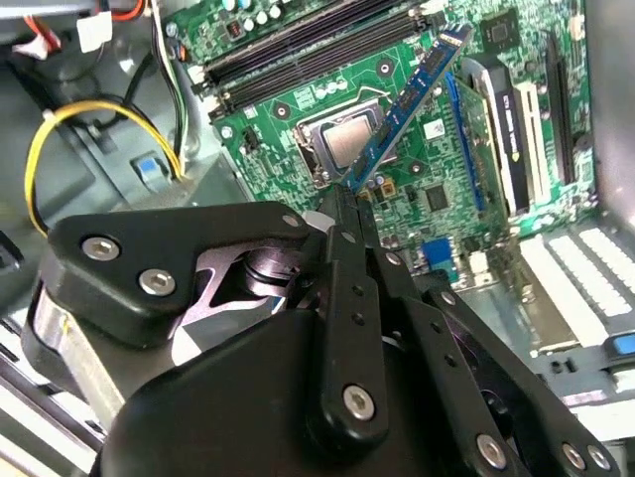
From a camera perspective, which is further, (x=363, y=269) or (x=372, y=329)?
(x=363, y=269)

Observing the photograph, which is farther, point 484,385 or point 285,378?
point 484,385

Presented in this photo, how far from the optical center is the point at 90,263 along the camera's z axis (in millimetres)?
69

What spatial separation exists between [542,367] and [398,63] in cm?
20.4

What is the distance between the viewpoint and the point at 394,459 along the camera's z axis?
0.065 meters

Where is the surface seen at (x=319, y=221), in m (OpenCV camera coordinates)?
(0.001, -0.005, 0.137)

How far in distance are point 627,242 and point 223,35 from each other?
30.7 cm

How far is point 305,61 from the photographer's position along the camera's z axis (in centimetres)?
25.3

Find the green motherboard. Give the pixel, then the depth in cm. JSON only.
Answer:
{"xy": [417, 190], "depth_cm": 30.1}

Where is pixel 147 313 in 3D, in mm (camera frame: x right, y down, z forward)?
(-29, 13, 67)

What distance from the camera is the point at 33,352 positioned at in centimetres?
8.3

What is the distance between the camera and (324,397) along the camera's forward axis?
0.062 metres

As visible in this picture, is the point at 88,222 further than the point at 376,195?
No

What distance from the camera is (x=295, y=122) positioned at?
0.279 metres

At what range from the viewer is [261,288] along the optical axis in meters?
0.111

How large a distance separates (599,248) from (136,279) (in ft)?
1.021

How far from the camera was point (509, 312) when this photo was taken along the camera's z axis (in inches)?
10.47

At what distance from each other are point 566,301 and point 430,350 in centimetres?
21.8
